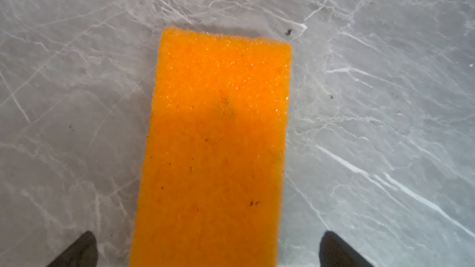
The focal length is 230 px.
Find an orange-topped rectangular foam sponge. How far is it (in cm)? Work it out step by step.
Location: (207, 220)
Edge pixels: (145, 156), (282, 172)
Size in the image = √((282 − 145)² + (172 − 156)²) = 138 px
Actual size ≈ 6.7 cm
Distance = focal length × actual size ÷ size in the image = 230 × 6.7 ÷ 138 = 11.2 cm
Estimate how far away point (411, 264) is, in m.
0.12
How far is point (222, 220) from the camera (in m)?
0.11
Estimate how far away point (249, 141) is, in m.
0.12
